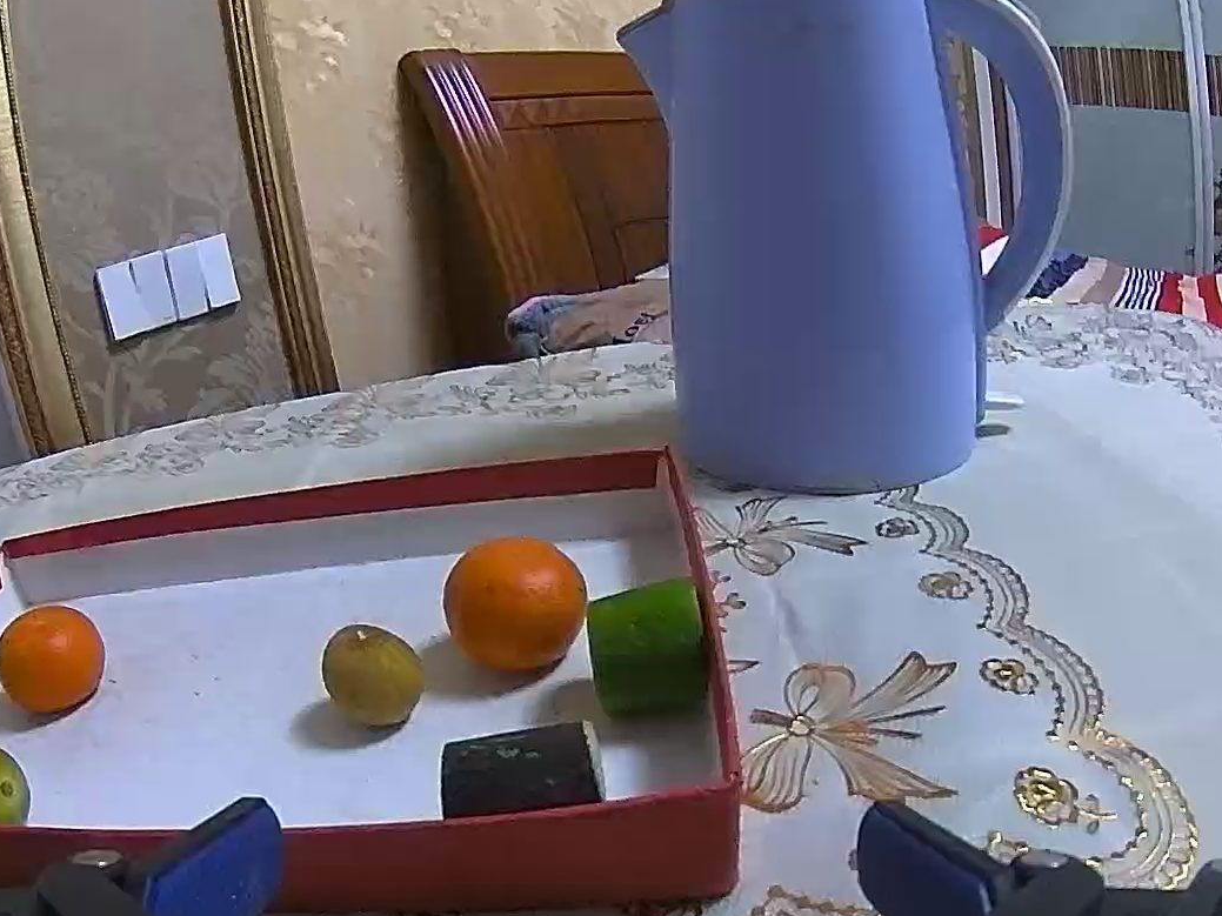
**Question:** Please estimate how far the shallow red-rimmed white tray near (218, 603) lies from the green chunk near (642, 635). Reply in plain English.
**Answer:** It's about 20.0cm.

**Question:** Which one is more distant from the lens: the jug or the green chunk near (642, 635)? Reply in plain English.
**Answer:** The farther one is the jug.

**Question:** Determine the physical width of the green chunk near (642, 635). Reply in plain English.
**Answer:** That'd be about 3.0cm.

**Question:** Work out how far the shallow red-rimmed white tray is from the camera's viewpoint. Reply in plain English.
**Answer:** I'd say 34.0cm.

